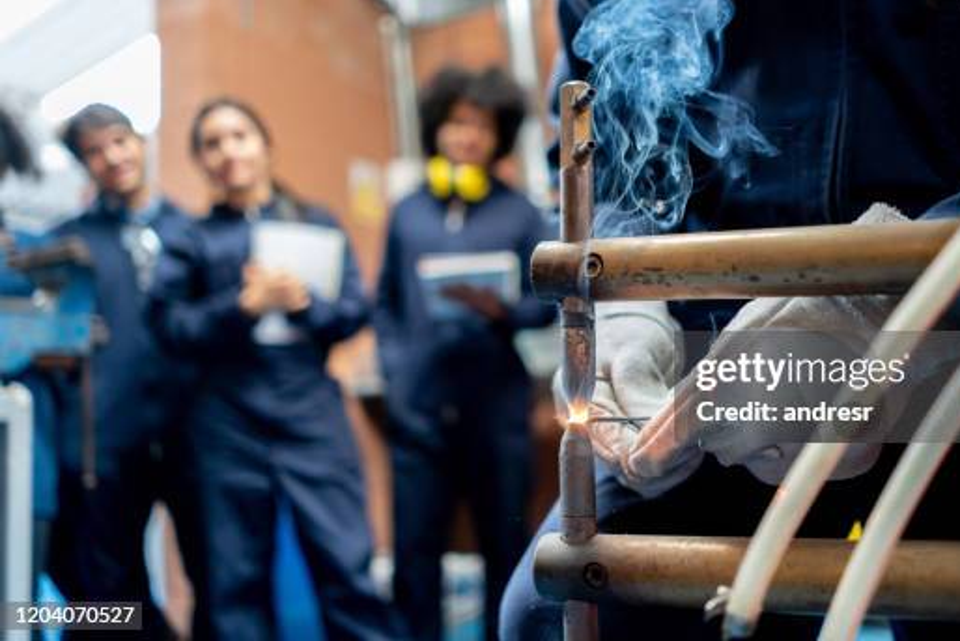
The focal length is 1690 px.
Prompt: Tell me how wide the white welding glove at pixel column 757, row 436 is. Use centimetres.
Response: 13.2 cm

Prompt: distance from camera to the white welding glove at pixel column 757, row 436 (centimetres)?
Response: That's 118.6 cm.

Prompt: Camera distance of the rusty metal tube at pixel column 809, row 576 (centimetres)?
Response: Close to 110.9 cm.

